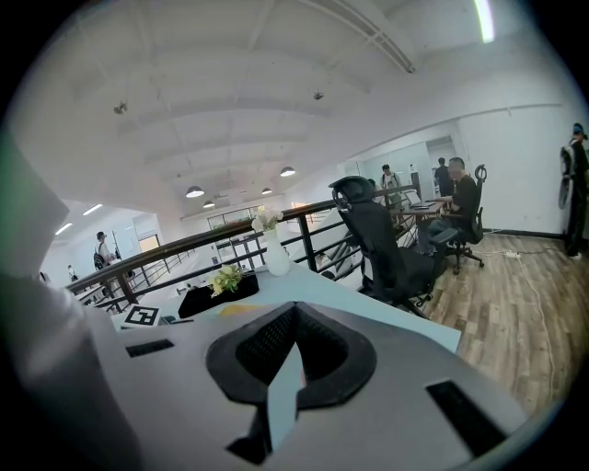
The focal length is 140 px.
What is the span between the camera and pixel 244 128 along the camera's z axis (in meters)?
3.313

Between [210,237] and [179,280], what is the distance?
36.5 cm

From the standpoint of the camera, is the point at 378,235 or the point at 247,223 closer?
the point at 378,235

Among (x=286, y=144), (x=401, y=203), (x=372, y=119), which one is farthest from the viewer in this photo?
(x=286, y=144)

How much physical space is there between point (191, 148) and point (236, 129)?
1.463 meters

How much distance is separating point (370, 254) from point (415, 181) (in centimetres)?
305.8

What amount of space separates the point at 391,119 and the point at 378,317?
408.2 centimetres

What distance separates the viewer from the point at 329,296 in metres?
0.396

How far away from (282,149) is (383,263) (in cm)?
555.2

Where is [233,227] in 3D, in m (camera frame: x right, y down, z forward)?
(-0.413, -0.034, 0.870)

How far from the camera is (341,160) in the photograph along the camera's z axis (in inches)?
159.01

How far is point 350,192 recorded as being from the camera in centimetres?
70.2

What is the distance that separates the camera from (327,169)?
466.5 centimetres

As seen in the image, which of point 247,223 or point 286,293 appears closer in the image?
point 286,293

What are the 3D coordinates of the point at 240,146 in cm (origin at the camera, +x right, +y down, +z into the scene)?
(-182.3, -284.3, 398.3)

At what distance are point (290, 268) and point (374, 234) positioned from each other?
48.6 cm

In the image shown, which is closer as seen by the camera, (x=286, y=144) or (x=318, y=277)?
(x=318, y=277)

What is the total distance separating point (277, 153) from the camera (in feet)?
16.789

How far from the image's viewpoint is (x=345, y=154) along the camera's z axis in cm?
383.1

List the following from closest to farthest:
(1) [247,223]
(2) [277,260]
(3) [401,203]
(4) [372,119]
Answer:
(2) [277,260]
(1) [247,223]
(3) [401,203]
(4) [372,119]

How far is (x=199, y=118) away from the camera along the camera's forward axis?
91.37 inches

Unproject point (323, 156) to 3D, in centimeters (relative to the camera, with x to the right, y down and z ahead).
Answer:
(98.2, -271.3, 455.1)

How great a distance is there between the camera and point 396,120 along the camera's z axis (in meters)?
2.263
